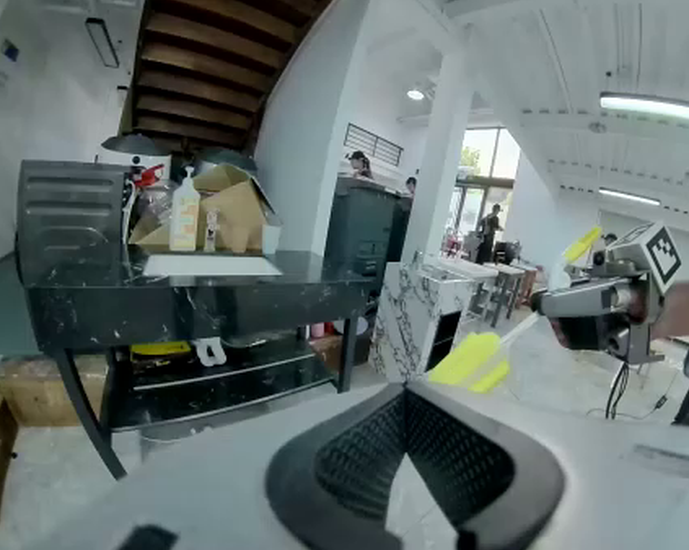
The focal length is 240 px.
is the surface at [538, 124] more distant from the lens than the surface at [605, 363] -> yep
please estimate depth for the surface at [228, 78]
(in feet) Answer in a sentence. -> The estimated depth of the surface at [228, 78] from the camera is 6.1 feet.
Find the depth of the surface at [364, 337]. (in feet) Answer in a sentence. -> The surface at [364, 337] sits 6.0 feet from the camera.
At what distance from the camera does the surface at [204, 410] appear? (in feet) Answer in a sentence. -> The surface at [204, 410] is at a depth of 2.6 feet.
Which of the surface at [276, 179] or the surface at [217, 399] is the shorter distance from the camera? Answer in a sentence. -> Of the surface at [276, 179] and the surface at [217, 399], the shallower in depth is the surface at [217, 399].
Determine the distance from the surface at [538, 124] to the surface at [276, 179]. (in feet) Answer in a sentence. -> The Euclidean distance from the surface at [538, 124] to the surface at [276, 179] measures 10.8 feet.
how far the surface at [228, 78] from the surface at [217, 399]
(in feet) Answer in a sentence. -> The surface at [228, 78] and the surface at [217, 399] are 8.3 feet apart.
